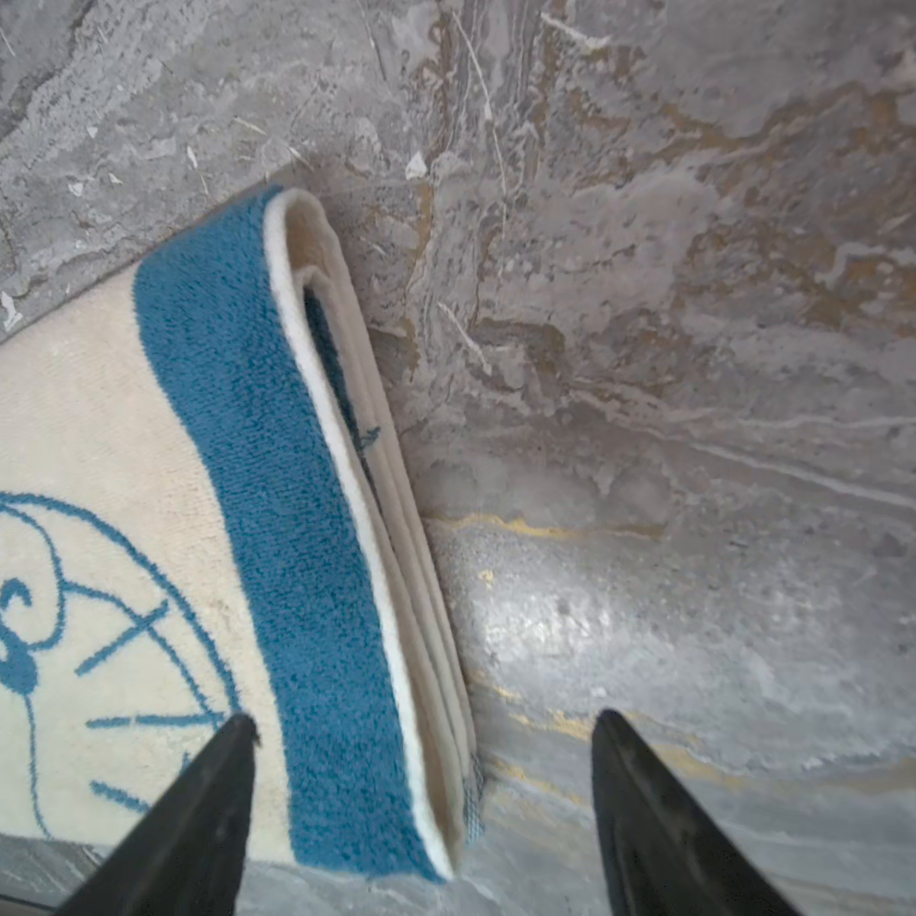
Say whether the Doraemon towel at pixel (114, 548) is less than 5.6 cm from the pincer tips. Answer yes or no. no
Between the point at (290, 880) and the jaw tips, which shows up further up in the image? the jaw tips
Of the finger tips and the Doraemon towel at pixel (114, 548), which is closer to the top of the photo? the Doraemon towel at pixel (114, 548)
